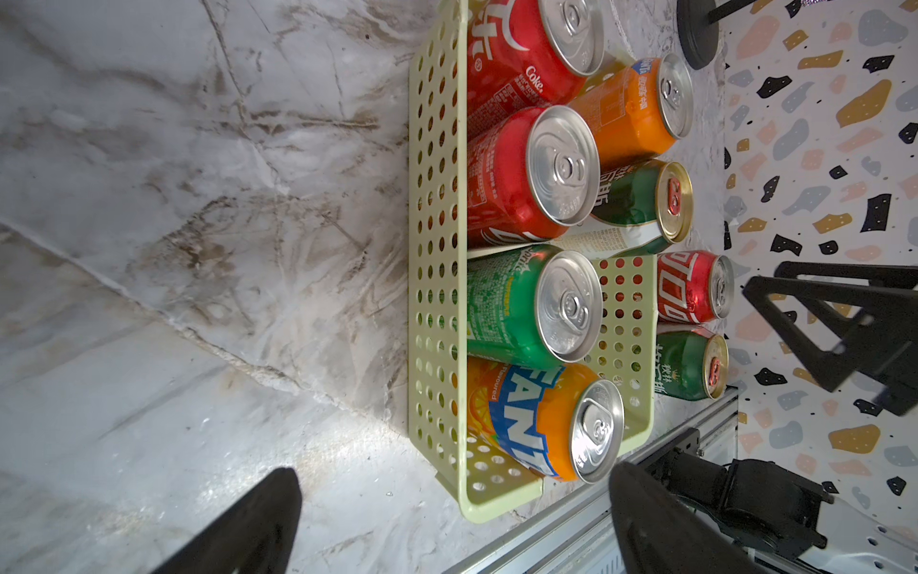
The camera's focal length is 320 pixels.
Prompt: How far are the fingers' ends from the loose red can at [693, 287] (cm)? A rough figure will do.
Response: 29cm away.

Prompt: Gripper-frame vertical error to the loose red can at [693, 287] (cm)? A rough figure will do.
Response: It's 3cm down in the gripper's frame.

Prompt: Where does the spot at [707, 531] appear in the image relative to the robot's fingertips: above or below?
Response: In the image, the spot at [707, 531] is below the robot's fingertips.

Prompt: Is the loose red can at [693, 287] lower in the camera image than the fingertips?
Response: No.

